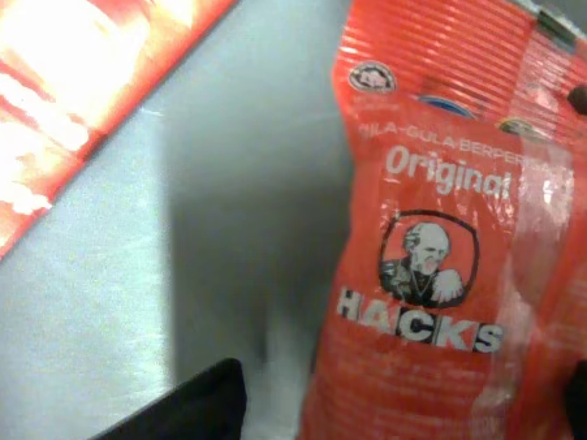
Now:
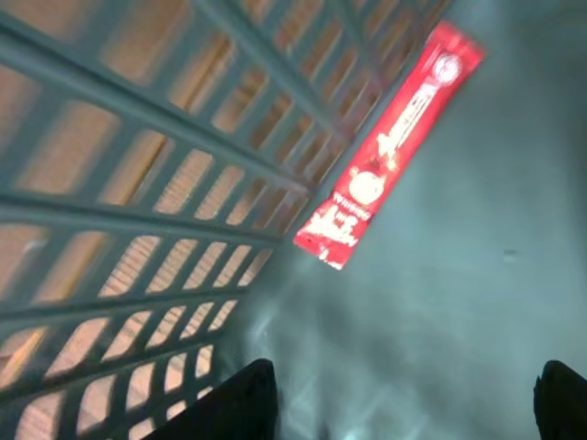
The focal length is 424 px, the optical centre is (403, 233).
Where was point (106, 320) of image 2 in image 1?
out of view
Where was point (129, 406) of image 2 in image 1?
out of view
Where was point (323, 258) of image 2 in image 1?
out of view
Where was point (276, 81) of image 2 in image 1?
out of view
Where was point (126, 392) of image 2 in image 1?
out of view
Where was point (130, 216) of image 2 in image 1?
out of view
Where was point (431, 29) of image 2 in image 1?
out of view
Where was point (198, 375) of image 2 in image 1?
out of view
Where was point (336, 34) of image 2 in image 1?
out of view
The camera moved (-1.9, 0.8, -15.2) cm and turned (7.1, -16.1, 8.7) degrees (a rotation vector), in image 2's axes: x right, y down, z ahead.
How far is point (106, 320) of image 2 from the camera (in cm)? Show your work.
In image 1: out of view, so can't triangulate
Depth by eye ≈ 15.8 cm
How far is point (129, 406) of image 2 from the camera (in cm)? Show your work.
In image 1: out of view, so can't triangulate
Depth by eye ≈ 19.0 cm
